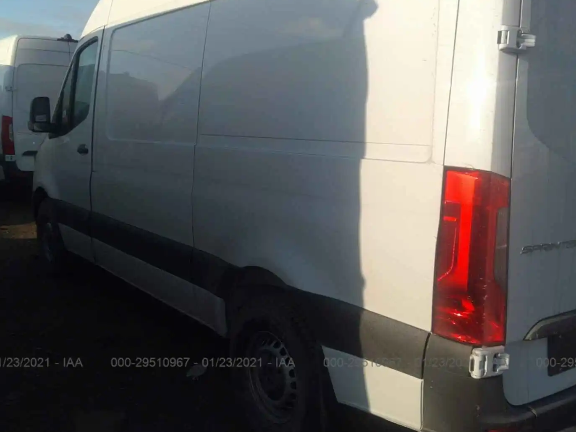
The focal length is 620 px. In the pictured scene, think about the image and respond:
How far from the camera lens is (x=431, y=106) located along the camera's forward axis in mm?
2267

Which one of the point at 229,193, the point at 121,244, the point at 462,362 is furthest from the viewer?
the point at 121,244

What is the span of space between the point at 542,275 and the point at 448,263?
1.35 ft

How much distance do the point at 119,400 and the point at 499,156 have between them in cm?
269

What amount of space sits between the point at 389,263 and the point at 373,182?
13.0 inches

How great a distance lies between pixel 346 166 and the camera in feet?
8.59

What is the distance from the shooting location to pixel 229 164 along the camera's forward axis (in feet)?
10.9

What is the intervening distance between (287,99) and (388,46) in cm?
65

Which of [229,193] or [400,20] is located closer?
[400,20]

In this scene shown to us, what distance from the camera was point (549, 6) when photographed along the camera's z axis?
2261mm

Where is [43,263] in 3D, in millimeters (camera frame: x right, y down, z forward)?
(-2528, 487, 6573)

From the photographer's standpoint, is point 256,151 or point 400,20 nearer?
point 400,20

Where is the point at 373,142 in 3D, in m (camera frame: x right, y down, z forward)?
(0.35, -0.30, 2.51)

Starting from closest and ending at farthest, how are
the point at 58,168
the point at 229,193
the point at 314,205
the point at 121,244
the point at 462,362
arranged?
the point at 462,362 < the point at 314,205 < the point at 229,193 < the point at 121,244 < the point at 58,168

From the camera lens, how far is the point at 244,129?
3233 millimetres

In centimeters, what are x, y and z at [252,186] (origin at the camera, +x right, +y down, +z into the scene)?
(-18, -15, 316)

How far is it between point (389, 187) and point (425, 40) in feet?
1.88

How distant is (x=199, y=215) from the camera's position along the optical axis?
3.61 meters

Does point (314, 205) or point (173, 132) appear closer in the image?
point (314, 205)

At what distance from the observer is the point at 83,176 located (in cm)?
511

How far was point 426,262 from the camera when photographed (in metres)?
2.29

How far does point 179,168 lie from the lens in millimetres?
3768

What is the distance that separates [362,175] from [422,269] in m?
0.48
